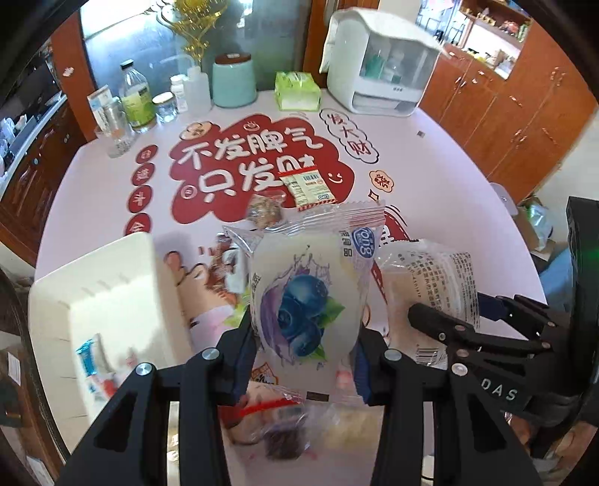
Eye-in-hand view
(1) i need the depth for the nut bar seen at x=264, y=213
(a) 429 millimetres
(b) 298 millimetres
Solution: b
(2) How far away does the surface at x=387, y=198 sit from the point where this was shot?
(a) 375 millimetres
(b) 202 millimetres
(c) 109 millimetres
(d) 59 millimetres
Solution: a
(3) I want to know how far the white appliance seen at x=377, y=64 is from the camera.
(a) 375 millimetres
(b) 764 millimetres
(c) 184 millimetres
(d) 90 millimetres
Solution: a
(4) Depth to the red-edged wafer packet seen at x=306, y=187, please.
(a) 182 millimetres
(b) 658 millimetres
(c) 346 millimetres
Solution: c
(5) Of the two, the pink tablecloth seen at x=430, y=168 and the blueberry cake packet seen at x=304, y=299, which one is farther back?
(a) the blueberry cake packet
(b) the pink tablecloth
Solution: b
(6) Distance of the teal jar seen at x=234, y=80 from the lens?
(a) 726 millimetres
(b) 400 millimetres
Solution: b
